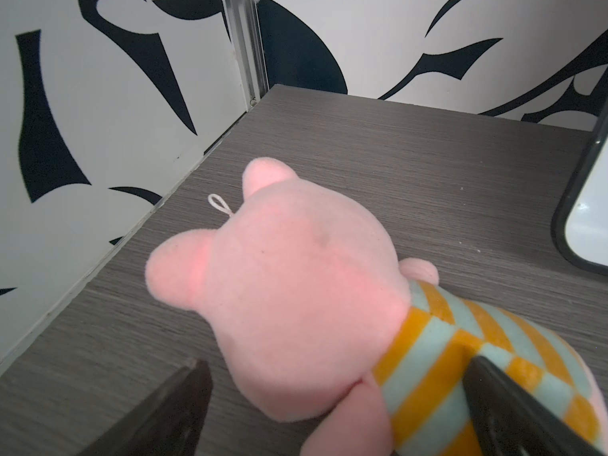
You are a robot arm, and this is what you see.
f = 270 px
- Nearer to camera: the surface at (163, 442), or the surface at (474, 84)?
- the surface at (163, 442)
- Is the surface at (471, 239) out past 40 cm from the camera? (Y/N)
- N
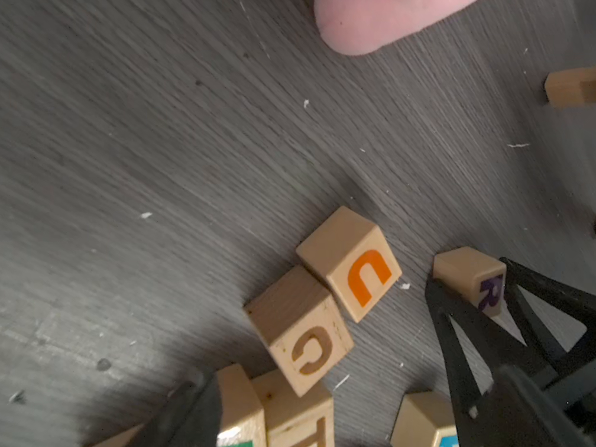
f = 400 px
- Nearer to camera: the surface at (118, 19), or the surface at (452, 151)?
- the surface at (118, 19)
- Is the surface at (91, 2) out past 20 cm from the camera? (Y/N)
- N
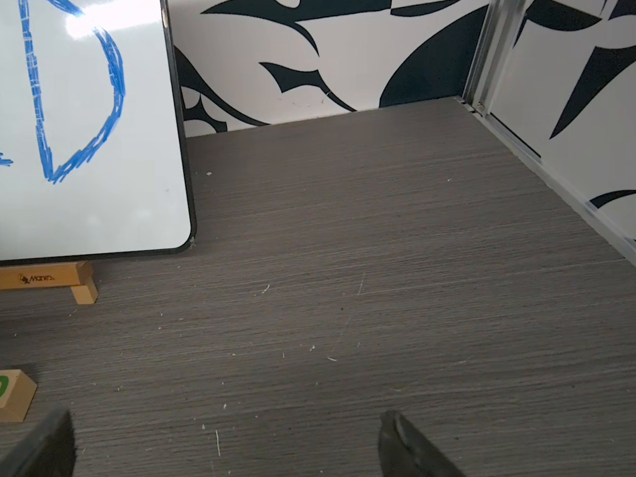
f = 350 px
- Nearer to camera: the surface at (307, 8), or the surface at (206, 317)?
- the surface at (206, 317)
- Is the surface at (86, 235) out past 50 cm from the camera? (Y/N)
- N
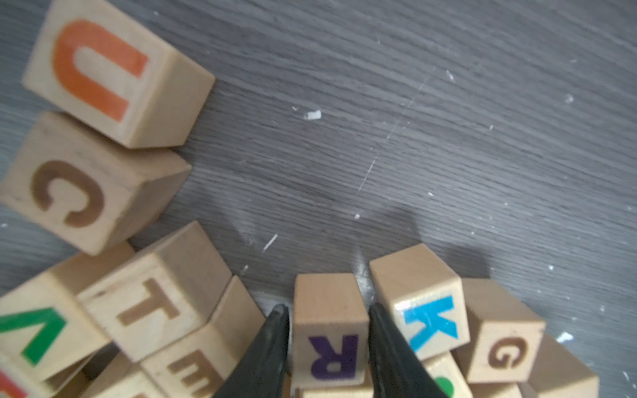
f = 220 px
- Nearer to camera: the surface at (87, 148), or the surface at (517, 76)?
- the surface at (87, 148)
- Is the surface at (236, 223) out past 20 cm from the camera? (Y/N)
- N
